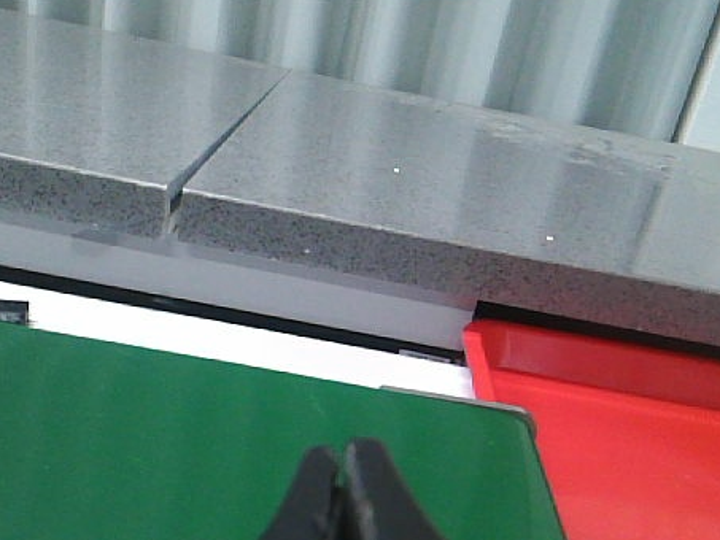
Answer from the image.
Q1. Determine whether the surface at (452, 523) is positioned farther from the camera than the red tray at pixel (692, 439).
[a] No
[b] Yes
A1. [a]

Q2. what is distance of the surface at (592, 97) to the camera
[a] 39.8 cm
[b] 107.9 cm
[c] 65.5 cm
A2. [b]

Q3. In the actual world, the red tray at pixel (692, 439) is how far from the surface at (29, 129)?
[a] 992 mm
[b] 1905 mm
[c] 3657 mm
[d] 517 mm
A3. [d]

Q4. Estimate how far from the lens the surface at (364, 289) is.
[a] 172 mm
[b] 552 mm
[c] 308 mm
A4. [b]

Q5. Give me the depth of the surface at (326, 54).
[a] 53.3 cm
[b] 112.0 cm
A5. [b]

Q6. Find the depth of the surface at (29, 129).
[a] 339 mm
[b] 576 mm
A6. [b]

